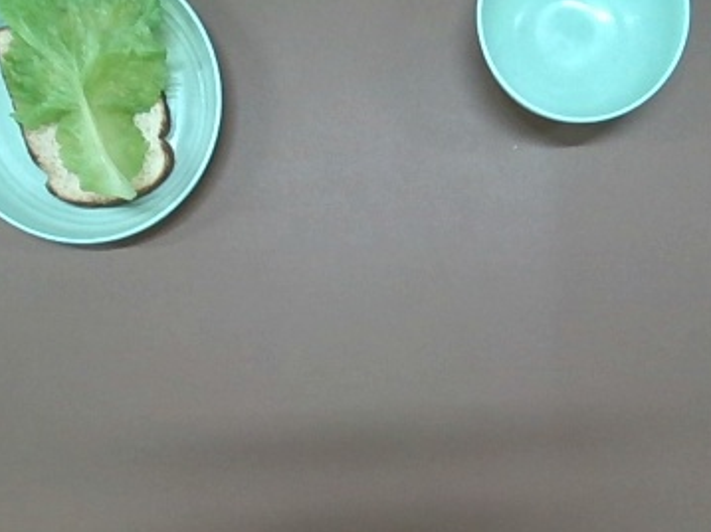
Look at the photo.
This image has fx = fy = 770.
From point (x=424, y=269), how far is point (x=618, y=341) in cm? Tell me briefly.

15.0 cm

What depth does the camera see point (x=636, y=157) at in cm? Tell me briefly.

Looks like 55.1 cm.

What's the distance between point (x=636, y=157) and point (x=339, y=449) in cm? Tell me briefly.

Just about 30.1 cm.

